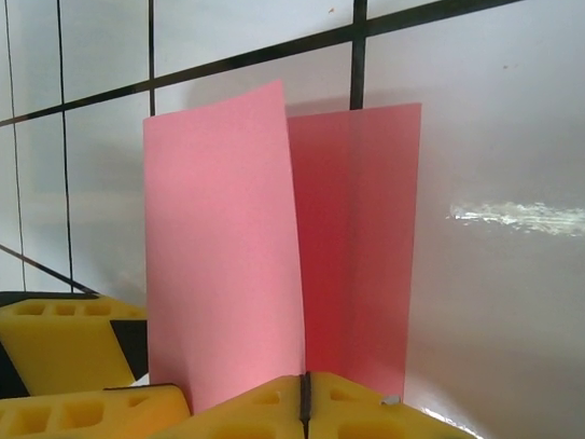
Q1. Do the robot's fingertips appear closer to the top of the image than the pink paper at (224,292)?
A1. No.

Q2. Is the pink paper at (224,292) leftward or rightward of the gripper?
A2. Left.

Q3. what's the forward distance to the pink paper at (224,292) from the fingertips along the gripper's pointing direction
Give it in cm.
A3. About 3.2 cm.

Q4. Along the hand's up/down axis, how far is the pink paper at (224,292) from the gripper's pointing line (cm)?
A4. Up by 0.6 cm.

